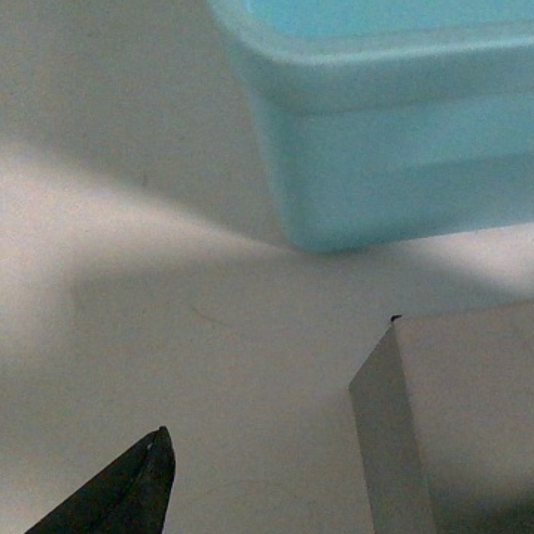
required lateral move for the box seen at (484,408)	right
